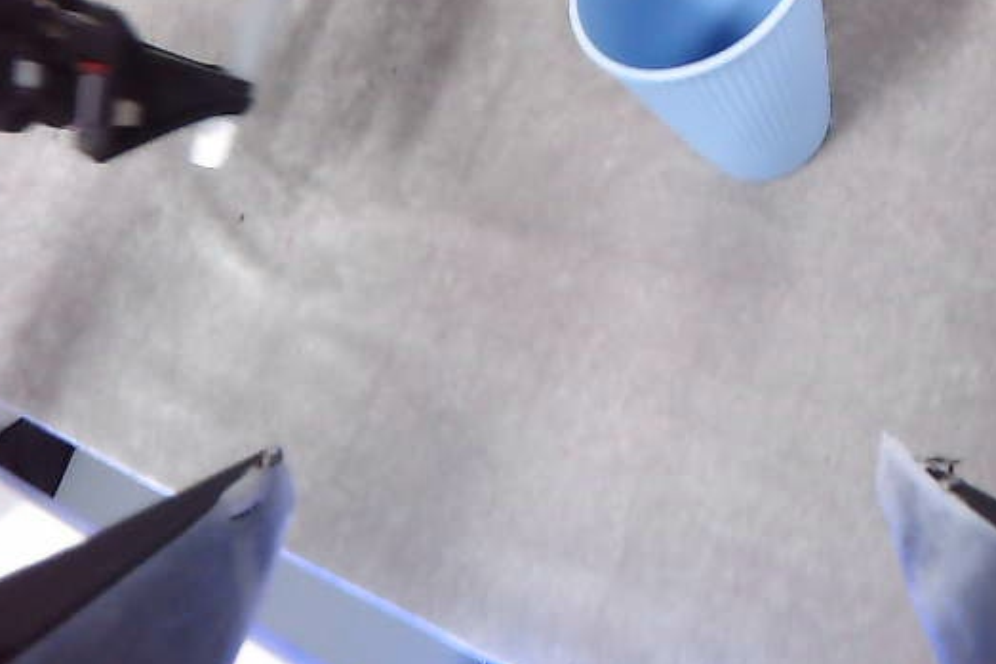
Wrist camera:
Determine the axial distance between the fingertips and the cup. 25.8 cm
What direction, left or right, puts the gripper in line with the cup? Right
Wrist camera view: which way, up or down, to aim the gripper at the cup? Up
